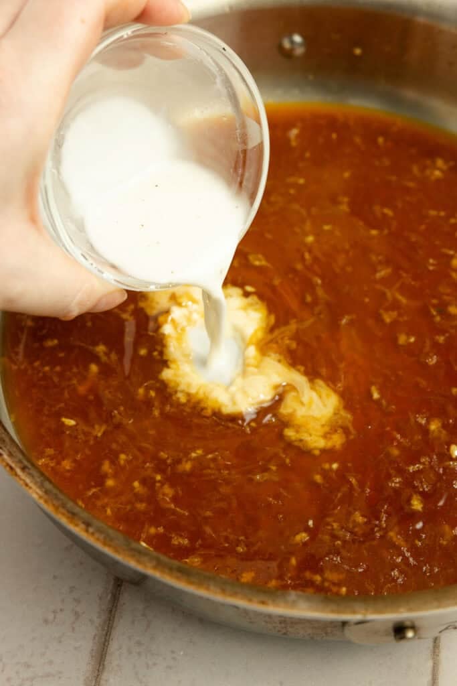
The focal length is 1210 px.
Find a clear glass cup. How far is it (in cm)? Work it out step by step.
Pixel: (177, 98)
Edges: (50, 232), (233, 53)
Size in pixels = sqrt((233 - 50)**2 + (232 - 53)**2) = 256 px
Real size ~ 7.3 cm
Depth = focal length * real size / size in pixels = 1210 * 7.3 / 256 = 34.5 cm
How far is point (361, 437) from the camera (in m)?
0.346
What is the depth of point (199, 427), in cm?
34.6
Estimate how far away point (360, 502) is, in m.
0.333
